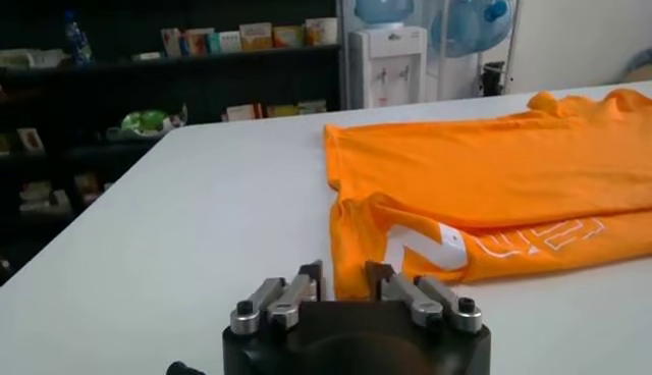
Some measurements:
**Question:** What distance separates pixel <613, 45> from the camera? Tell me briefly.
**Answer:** From the lens, pixel <613, 45> is about 1.94 m away.

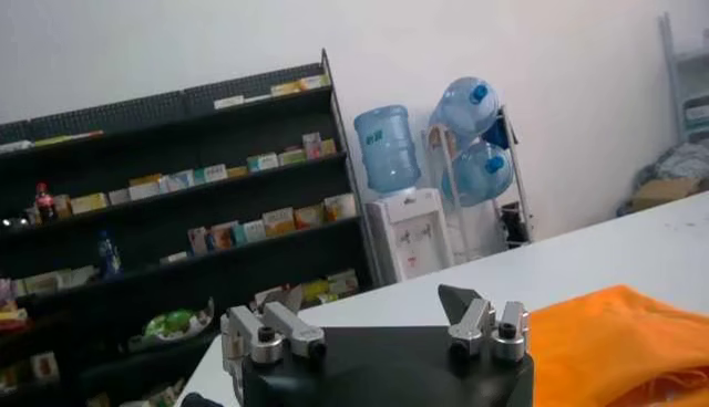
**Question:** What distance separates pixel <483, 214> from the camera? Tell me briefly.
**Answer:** From the lens, pixel <483, 214> is about 2.11 m away.

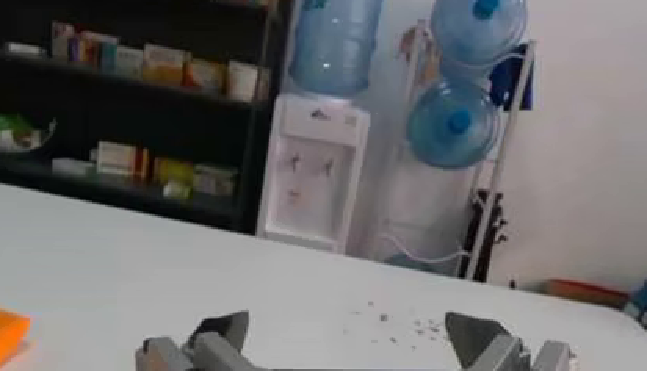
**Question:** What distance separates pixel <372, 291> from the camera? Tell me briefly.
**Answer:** From the lens, pixel <372, 291> is about 0.61 m away.

